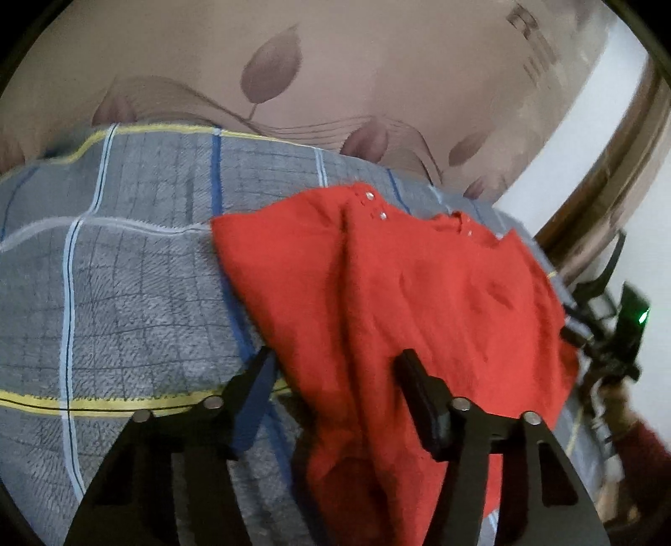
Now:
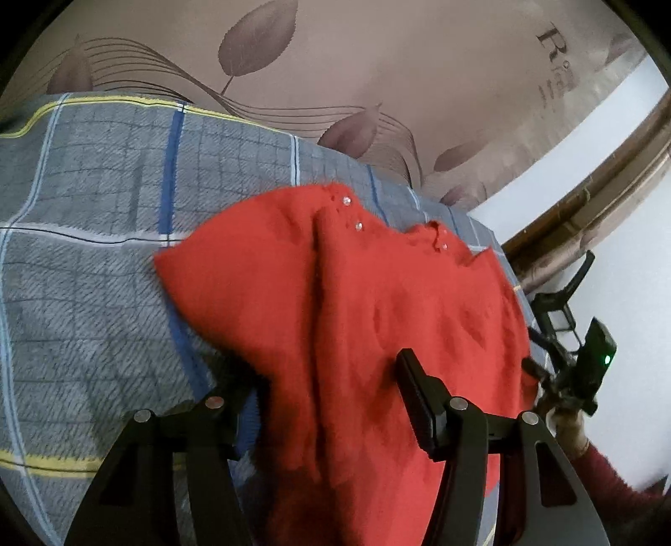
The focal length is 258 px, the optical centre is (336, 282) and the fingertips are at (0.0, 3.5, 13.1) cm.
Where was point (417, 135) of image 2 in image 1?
[426, 133]
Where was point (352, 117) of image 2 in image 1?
[365, 126]
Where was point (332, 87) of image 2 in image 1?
[341, 103]
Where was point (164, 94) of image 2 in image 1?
[199, 121]
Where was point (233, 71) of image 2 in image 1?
[256, 99]
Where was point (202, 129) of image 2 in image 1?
[238, 148]
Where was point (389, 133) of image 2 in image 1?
[400, 136]
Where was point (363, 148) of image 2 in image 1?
[380, 153]
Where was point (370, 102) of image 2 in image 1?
[377, 110]
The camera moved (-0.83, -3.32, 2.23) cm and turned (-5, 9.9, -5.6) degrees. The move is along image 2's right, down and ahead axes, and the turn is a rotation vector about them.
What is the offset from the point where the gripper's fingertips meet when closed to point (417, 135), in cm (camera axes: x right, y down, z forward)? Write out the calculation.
Same point in image 1: (426, 133)
Lens distortion: too large to triangulate
Depth ≈ 26.1 cm
Right of the camera ≈ 9.8 cm
Down from the camera ≈ -17.7 cm
Offset = (right, down, depth) - fingertips = (9.8, -17.7, 26.1) - (0.0, 3.5, 13.1) = (9.8, -21.2, 13.0) cm
Between the fingers? no
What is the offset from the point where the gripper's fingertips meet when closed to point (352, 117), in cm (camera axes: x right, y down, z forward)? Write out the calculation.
Same point in image 1: (365, 126)
Lens distortion: large, but it has little effect on this depth
Corrected for the turn = (365, 126) rotated by (5, -9.9, 5.6) degrees = (338, 97)
Shift in y = 97 - 117 = -20 px
Pixels from centre = 97 - 282 = -185 px
Depth = (focal length · move down - pixels from centre · move ahead) / shift = (258 · (-3.32) - (-185) · 2.23) / (-20) = (-856.56 - (-412.55)) / (-20) = -444.01 / (-20) = 22.2 cm
Right of the camera ≈ 1.6 cm
Down from the camera ≈ -16.7 cm
Offset = (right, down, depth) - fingertips = (1.6, -16.7, 22.2) - (0.0, 3.5, 13.1) = (1.6, -20.2, 9.1) cm
Between the fingers? no
